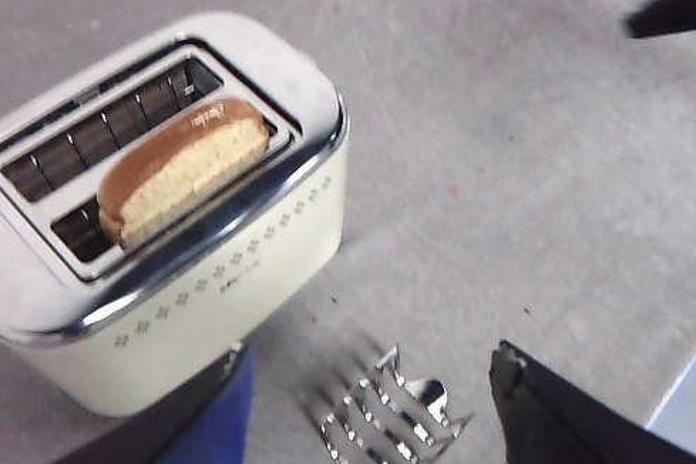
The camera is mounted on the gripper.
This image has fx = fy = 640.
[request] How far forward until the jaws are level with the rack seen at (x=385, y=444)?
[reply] 29.2 cm.
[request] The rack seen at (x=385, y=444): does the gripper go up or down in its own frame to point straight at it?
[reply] Down.
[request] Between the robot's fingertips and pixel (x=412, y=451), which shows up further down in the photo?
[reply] Pixel (x=412, y=451).
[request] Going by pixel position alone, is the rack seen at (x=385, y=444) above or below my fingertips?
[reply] Below.
